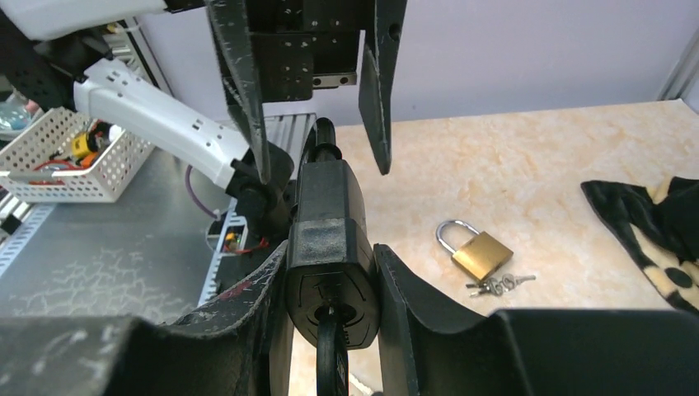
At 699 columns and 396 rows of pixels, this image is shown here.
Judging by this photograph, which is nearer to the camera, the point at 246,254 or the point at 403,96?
the point at 246,254

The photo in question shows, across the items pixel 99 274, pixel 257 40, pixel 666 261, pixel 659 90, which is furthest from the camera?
pixel 659 90

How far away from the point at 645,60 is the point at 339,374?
2.861 feet

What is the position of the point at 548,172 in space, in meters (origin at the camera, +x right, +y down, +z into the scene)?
(0.327, -0.045, 0.583)

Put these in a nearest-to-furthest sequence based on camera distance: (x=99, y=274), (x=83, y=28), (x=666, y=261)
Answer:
1. (x=83, y=28)
2. (x=666, y=261)
3. (x=99, y=274)

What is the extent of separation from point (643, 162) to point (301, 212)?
681mm

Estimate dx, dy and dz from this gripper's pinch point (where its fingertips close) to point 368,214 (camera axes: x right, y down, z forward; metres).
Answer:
(0.034, 0.001, 0.416)

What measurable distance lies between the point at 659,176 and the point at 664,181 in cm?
5.2

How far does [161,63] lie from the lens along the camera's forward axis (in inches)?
27.56

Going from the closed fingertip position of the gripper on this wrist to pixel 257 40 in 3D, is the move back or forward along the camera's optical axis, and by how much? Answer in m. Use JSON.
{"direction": "forward", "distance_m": 0.061}

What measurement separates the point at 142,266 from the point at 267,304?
53.9 centimetres

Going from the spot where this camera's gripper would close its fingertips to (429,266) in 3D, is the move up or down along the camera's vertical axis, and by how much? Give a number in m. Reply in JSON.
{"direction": "down", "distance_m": 0.069}

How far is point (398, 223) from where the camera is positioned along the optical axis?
0.546 m

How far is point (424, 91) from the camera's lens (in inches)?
28.98

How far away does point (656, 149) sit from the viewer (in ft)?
1.941

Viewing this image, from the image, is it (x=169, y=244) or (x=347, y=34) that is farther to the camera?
(x=169, y=244)

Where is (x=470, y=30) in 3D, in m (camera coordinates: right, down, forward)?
(0.219, -0.309, 0.644)

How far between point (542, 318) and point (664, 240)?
56.9 centimetres

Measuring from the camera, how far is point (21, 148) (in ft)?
2.141

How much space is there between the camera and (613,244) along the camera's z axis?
0.479 meters

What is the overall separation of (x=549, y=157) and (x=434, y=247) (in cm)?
27.8

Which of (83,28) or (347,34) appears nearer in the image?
(347,34)

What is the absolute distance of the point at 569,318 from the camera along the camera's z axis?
34 mm

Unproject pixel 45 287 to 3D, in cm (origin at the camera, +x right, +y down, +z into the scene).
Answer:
(-45.2, 12.9, 52.4)

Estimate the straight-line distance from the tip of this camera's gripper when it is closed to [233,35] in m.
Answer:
0.119

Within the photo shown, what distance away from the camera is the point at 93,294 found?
50.7 cm

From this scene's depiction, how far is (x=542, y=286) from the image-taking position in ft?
1.478
